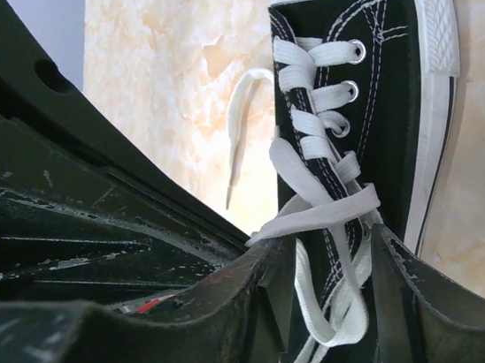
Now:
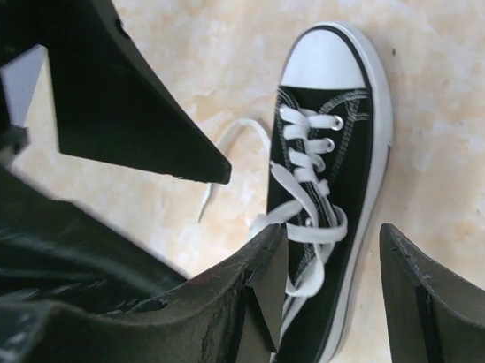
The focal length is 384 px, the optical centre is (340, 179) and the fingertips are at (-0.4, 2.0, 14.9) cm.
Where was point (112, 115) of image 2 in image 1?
out of view
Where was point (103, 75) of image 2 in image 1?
out of view
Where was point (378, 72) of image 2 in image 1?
out of view
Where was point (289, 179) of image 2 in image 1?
[289, 160]
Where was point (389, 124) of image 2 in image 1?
[450, 39]
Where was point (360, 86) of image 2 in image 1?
out of view
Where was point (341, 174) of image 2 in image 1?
[373, 138]
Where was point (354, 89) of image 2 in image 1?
out of view
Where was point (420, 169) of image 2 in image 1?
out of view
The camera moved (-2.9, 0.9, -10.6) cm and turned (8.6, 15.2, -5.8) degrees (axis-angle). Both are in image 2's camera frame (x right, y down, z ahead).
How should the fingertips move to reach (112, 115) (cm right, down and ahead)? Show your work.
Same point in image 1: out of view, so can't triangulate
Estimated depth ≈ 16.5 cm
Right of the camera = (x − centre x) × depth / focal length = (112 − 340) × 16.5 / 384 = -9.8 cm
Down from the camera = (y − centre y) × depth / focal length = (115 − 179) × 16.5 / 384 = -2.8 cm
Offset = (right, down, depth) − fingertips = (-9.8, -2.8, 16.5) − (-0.4, 2.0, 14.9) = (-9.4, -4.8, 1.6) cm
If I closed now, would that point be between the fingertips? no
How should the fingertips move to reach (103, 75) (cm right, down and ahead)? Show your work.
Same point in image 1: out of view, so can't triangulate
Estimated depth ≈ 15.5 cm
Right of the camera ≈ -9.7 cm
Down from the camera ≈ -4.3 cm
Offset = (right, down, depth) − fingertips = (-9.7, -4.3, 15.5) − (-0.4, 2.0, 14.9) = (-9.3, -6.3, 0.6) cm
If I closed now, would that point be between the fingertips? no
